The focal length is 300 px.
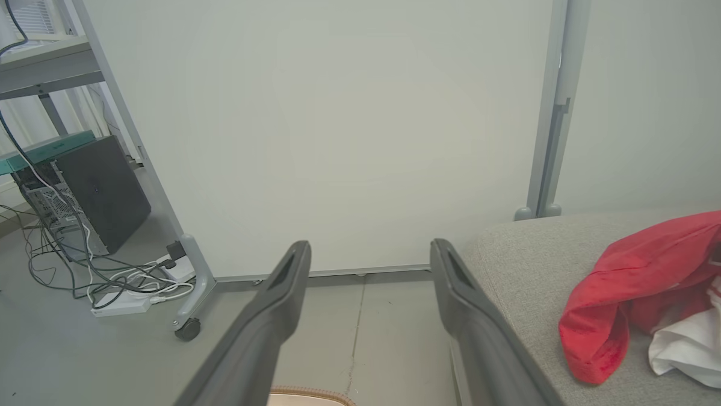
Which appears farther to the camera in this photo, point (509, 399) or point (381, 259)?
point (381, 259)

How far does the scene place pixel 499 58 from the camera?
0.624 meters

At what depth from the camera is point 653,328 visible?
24.4cm

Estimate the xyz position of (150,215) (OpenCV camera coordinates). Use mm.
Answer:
(-1249, 75, 1755)

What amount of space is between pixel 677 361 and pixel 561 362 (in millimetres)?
85

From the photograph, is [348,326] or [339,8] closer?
[339,8]

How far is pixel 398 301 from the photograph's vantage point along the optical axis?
2.768 ft

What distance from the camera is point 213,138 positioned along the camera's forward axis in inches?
29.06

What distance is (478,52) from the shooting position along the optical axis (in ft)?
2.039

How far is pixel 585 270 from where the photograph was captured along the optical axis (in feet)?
1.139

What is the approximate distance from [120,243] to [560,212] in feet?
6.046

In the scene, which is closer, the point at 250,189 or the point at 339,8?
the point at 339,8

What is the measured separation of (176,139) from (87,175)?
3.153 ft

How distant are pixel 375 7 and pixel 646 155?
2.352 feet

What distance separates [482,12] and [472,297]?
682 millimetres

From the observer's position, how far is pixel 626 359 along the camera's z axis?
239 millimetres

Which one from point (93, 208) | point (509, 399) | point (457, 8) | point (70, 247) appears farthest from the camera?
point (93, 208)

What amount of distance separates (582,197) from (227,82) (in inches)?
35.86

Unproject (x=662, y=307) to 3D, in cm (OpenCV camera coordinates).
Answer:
(27.3, 9.4, 24.3)

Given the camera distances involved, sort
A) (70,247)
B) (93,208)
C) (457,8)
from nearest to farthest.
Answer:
1. (457,8)
2. (70,247)
3. (93,208)

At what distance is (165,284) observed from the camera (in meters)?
1.055

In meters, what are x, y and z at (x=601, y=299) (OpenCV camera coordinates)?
(0.205, 0.082, 0.235)

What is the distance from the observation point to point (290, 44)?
0.639 m
